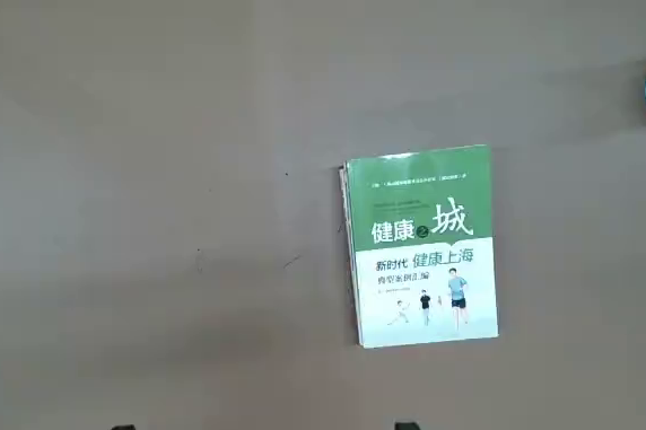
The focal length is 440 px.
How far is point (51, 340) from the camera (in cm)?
61.2
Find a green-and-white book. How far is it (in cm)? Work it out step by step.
Position in the image: (419, 225)
Opposite edges: (414, 152), (430, 341)
Apparent size = sqrt((430 - 414)^2 + (341 - 152)^2) = 190 px
True size: about 23.7 cm
Distance = focal length * true size / apparent size = 440 * 23.7 / 190 = 54.9 cm
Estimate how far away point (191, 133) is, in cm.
57.0
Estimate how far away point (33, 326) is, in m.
0.61
